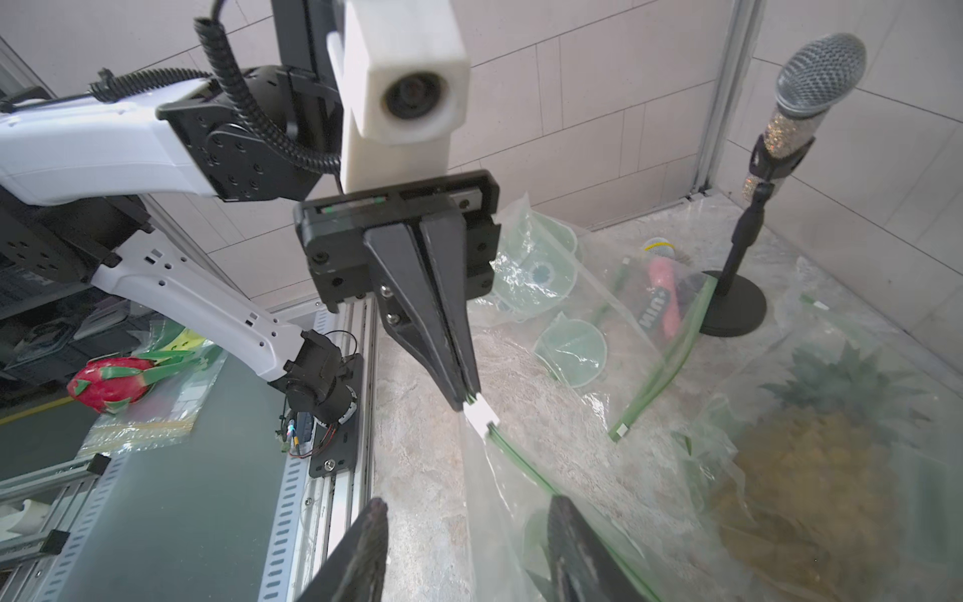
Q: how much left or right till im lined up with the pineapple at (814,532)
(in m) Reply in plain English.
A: Lining my fingers up with the pineapple at (814,532) takes a sideways move of 0.258 m right.
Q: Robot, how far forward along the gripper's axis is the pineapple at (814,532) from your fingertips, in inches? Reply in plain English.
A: Along the tool axis, the pineapple at (814,532) sits beyond the tool tip by 3.8 in.
